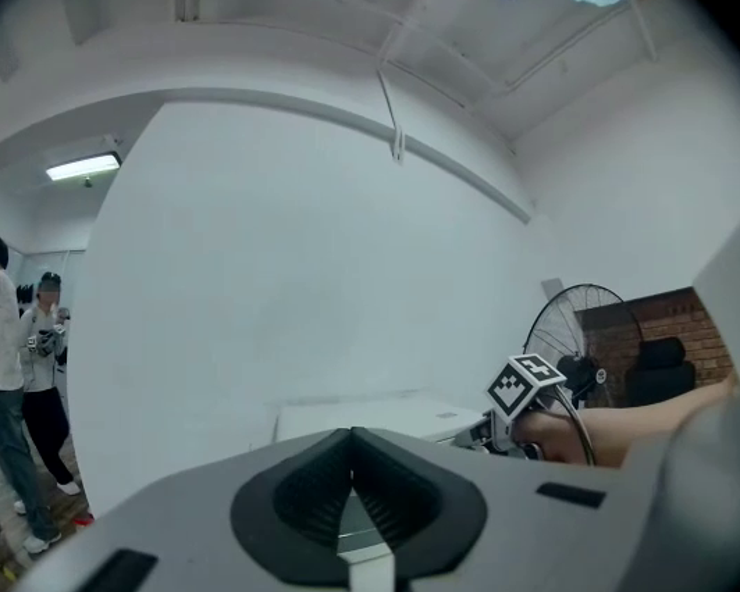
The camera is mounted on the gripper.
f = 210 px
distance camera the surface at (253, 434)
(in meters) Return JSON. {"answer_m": 0.401}
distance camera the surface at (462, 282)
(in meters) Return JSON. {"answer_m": 0.873}
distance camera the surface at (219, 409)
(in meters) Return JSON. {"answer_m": 0.382}
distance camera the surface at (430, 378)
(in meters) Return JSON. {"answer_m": 0.680}
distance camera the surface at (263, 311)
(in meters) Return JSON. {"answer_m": 0.494}
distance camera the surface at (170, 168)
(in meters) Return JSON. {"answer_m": 0.445}
